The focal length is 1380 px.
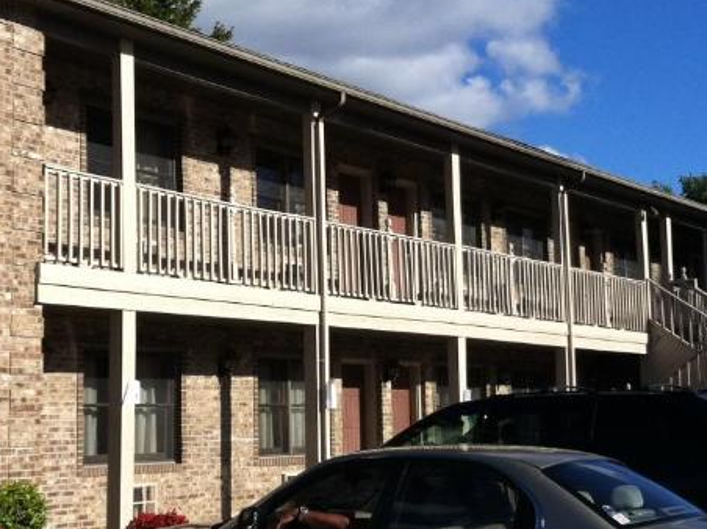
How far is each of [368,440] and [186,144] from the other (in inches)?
237

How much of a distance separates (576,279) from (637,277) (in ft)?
20.5

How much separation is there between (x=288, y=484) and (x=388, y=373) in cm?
1312

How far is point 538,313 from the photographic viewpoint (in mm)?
21905

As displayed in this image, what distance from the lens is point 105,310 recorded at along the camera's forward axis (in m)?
14.8

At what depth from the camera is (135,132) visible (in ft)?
53.5

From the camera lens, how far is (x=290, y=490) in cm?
842

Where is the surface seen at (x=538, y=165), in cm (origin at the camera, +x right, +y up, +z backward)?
(297, 160, -2220)

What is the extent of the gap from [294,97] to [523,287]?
609 centimetres

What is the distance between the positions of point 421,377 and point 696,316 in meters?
5.72

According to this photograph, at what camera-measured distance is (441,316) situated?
63.5ft

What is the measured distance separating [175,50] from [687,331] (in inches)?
520

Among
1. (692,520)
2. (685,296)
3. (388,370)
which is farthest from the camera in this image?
(685,296)

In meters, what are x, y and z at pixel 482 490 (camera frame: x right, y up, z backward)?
(0.73, -1.28, -7.87)

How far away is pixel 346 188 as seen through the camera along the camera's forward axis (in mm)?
21035

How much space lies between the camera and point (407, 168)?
21.9 m

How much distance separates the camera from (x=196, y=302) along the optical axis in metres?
15.3

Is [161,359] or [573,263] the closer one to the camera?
[161,359]

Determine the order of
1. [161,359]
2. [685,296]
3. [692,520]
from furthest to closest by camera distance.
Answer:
[685,296] > [161,359] > [692,520]

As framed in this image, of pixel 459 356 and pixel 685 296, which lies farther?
pixel 685 296

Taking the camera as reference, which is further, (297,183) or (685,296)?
(685,296)

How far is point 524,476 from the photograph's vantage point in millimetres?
7790

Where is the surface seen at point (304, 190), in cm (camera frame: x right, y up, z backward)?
(-72, 108, -1995)
